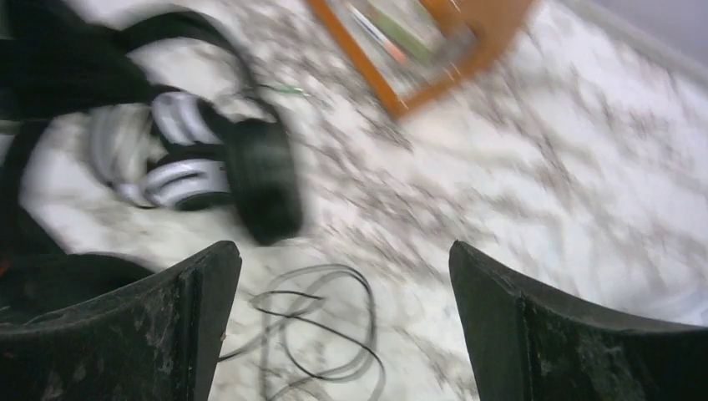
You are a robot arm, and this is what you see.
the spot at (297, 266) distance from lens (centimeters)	43.4
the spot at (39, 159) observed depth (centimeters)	48.2
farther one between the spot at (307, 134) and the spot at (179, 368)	spot at (307, 134)
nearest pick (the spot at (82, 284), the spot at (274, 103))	spot at (82, 284)
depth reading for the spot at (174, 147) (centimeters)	37.8
